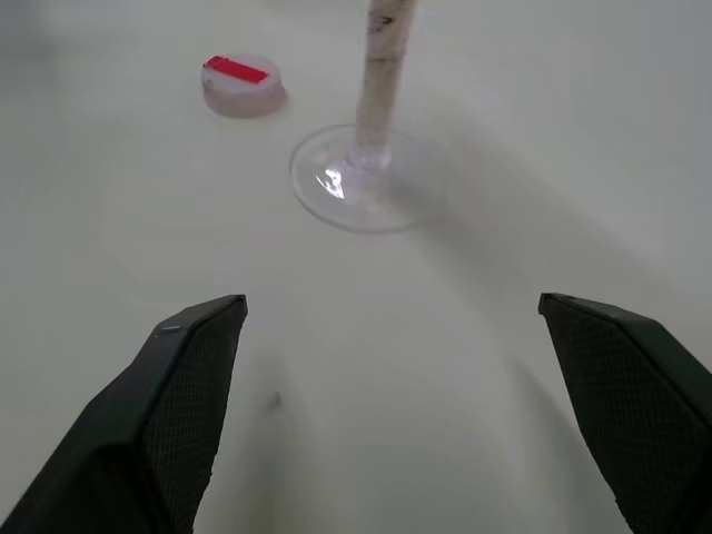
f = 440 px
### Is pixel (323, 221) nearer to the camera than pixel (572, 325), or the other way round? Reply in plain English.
From the camera's viewpoint, the closer of pixel (572, 325) and pixel (323, 221) is pixel (572, 325).

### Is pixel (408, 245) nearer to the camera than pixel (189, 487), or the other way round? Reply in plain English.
From the camera's viewpoint, the closer of pixel (189, 487) and pixel (408, 245) is pixel (189, 487).

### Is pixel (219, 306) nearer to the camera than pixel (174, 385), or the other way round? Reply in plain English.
From the camera's viewpoint, the closer of pixel (174, 385) and pixel (219, 306) is pixel (174, 385).

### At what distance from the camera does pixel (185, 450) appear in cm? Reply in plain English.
From where the picture was taken, pixel (185, 450) is about 6.6 centimeters away.

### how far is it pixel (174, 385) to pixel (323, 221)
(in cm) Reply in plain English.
A string stretched from pixel (174, 385) to pixel (323, 221) would measure 12.8 centimeters.

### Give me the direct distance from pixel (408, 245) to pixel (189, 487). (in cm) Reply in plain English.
The vector from pixel (408, 245) to pixel (189, 487) has a length of 13.1 centimeters.

